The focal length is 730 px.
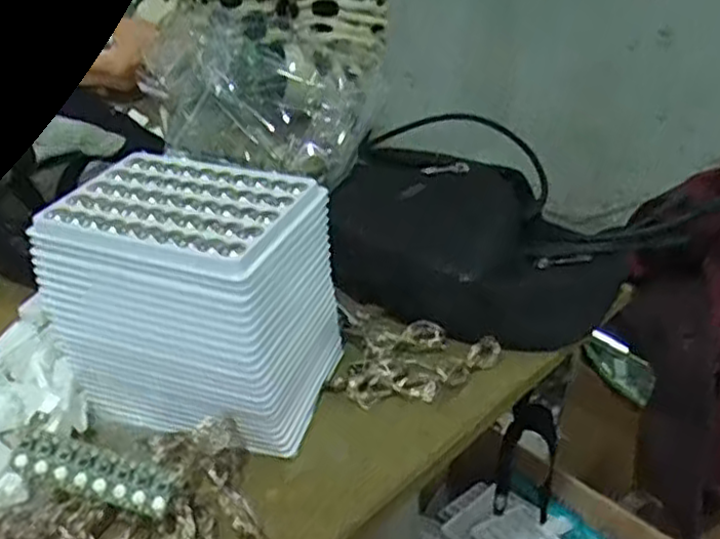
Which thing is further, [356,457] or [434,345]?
[434,345]

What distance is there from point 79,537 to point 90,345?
3.90 inches

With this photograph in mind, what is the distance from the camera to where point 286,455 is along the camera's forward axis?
39.7 centimetres

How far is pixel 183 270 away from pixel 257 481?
12.4 cm

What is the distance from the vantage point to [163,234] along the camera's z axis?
1.150 feet

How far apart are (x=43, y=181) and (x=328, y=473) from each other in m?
0.339

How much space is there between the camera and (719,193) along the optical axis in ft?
3.000

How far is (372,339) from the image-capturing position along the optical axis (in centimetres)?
45.4

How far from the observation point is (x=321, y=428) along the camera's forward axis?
0.415 metres

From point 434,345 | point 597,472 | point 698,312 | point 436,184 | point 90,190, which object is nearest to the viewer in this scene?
point 90,190

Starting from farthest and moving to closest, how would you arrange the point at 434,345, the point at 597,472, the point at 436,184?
the point at 597,472 → the point at 436,184 → the point at 434,345

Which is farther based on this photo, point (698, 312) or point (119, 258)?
point (698, 312)

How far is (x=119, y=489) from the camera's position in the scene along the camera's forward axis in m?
0.338

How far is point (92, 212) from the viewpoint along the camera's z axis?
37.2 centimetres

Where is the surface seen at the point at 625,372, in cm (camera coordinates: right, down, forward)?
(37.0, 14.4, 101.8)

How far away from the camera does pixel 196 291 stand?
0.345 meters

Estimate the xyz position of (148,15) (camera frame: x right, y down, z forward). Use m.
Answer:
(-0.271, -0.325, 0.934)

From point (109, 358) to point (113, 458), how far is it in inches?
2.74

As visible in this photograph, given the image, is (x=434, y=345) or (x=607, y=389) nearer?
(x=434, y=345)

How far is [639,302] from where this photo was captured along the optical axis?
93.1 centimetres

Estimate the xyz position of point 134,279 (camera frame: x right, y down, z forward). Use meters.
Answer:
(-0.111, 0.005, 0.358)

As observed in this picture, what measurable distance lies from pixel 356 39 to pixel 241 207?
1.777 ft

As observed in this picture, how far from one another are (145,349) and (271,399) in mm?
72
